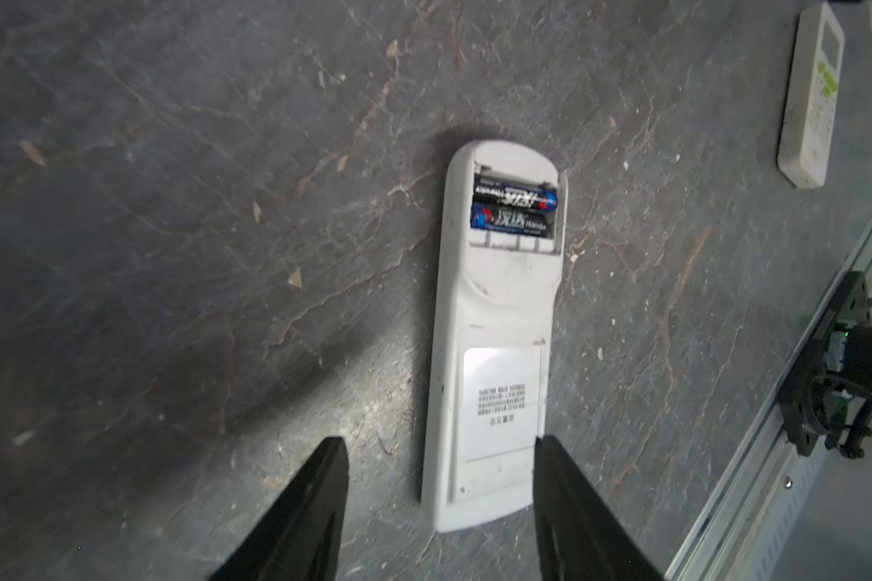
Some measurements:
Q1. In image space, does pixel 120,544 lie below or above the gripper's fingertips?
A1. Below.

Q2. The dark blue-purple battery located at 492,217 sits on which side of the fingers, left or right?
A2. right

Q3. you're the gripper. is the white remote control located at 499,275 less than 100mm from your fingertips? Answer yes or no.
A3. Yes.

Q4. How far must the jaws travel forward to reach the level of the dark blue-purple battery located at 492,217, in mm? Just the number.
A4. 73

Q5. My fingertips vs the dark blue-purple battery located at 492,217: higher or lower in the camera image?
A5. Lower.

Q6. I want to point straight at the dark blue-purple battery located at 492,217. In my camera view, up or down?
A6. up

